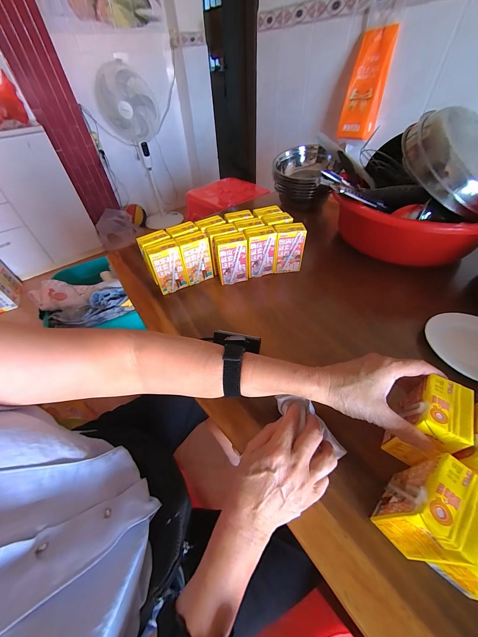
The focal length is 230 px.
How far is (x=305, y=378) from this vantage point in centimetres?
26.2

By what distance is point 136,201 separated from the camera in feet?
7.323

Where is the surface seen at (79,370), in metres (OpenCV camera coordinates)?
(-0.159, 0.051, 0.232)

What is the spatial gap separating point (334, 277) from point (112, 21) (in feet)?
8.620

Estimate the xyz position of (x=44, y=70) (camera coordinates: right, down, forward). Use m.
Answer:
(-1.390, -1.778, 1.632)

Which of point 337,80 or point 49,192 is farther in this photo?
point 49,192

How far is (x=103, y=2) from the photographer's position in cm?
162.4

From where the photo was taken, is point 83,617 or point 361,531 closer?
point 83,617

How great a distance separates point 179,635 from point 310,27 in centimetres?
194.5

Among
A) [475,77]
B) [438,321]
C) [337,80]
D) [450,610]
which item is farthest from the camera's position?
[337,80]

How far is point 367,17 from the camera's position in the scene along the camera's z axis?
90.5 cm

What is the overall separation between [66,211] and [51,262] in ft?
1.531

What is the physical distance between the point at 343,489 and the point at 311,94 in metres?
1.891

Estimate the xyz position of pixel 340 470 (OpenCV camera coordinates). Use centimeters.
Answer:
(12.9, 19.2, 30.1)

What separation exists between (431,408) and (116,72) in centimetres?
239.2

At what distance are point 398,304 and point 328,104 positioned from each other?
4.602 feet

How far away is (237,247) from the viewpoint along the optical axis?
0.489 m

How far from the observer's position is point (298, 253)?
0.537 metres

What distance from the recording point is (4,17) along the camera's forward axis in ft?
4.740

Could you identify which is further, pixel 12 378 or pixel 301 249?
pixel 301 249

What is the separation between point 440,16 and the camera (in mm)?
782

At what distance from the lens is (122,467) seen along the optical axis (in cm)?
31.9

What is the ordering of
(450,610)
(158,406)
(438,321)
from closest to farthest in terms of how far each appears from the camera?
(450,610)
(438,321)
(158,406)
